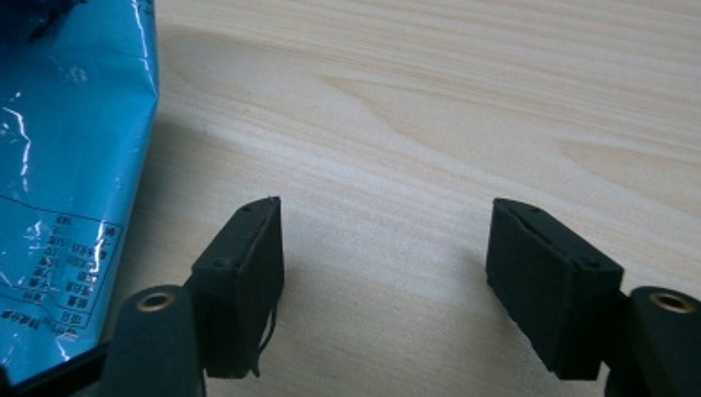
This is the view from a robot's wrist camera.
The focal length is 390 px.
camera to pixel (213,295) distance pls -> Looks like 2.6 inches.
Distance of pixel (610,108) from camera < 12 inches? Yes or no? -> Yes.
camera to pixel (351,295) longer than camera to pixel (208,120)? Yes or no? -> No.
